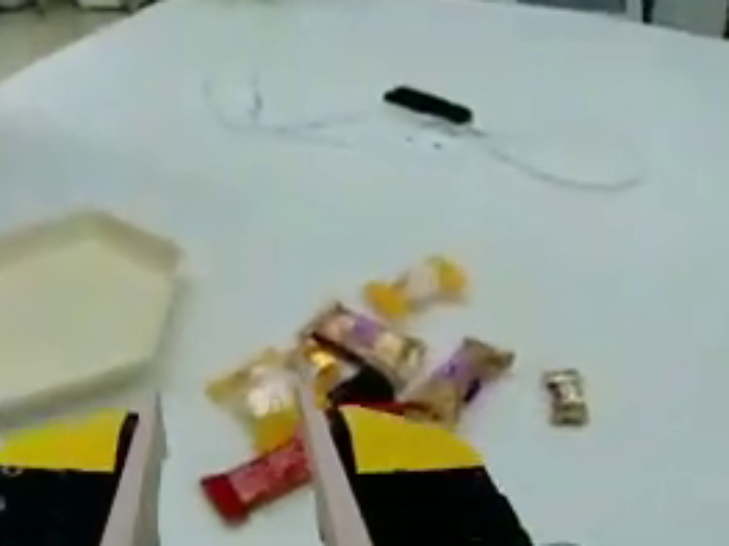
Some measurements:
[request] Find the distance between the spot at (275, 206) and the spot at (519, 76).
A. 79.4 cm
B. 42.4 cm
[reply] B
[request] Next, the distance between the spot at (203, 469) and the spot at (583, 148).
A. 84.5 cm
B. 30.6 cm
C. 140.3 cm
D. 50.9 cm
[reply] D
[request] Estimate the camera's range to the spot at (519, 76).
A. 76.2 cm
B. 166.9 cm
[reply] A
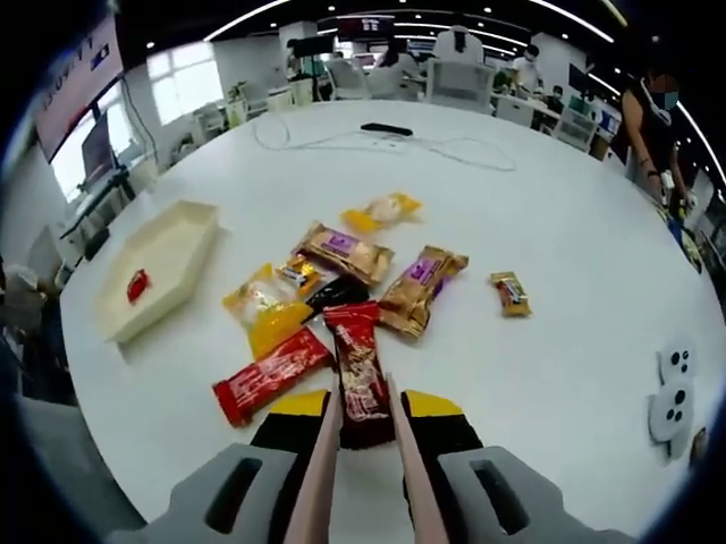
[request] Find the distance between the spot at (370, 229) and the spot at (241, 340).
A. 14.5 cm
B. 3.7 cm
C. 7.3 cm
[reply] A
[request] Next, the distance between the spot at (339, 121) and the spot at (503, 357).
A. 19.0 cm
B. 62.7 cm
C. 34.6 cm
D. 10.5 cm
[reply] B
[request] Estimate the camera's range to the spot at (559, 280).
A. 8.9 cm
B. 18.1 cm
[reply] B
